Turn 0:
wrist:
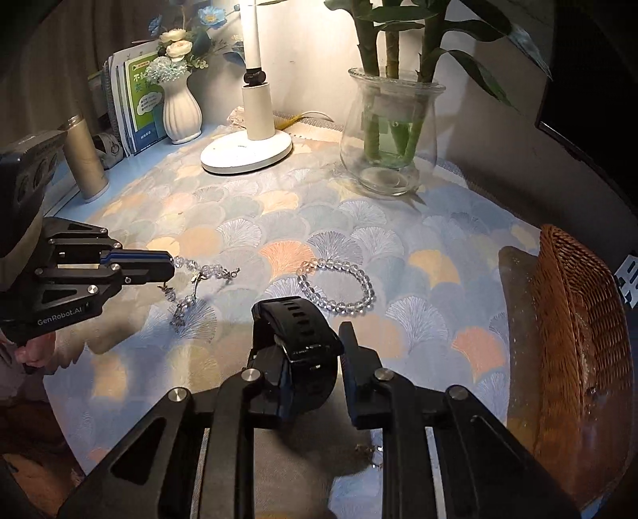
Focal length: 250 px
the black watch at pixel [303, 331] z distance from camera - 4.0 inches
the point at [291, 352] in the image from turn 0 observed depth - 3.6 inches
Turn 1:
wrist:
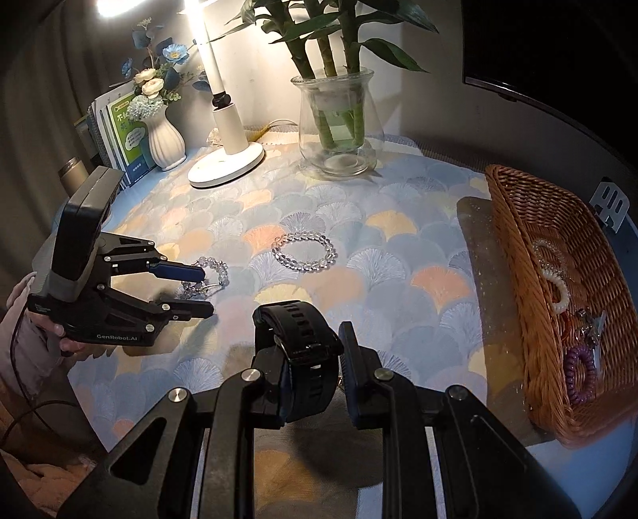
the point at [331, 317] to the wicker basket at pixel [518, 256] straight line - 6.5 inches
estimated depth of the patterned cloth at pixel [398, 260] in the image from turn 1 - 9.2 inches
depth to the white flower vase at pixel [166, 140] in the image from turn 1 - 18.3 inches
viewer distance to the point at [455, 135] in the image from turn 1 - 13.1 inches
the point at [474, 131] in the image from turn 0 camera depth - 11.1 inches
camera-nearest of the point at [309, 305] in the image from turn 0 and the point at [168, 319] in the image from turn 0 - the point at [309, 305] in the image from turn 0
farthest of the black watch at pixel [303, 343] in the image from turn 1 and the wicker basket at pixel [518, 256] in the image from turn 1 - the wicker basket
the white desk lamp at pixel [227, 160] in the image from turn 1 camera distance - 16.6 inches
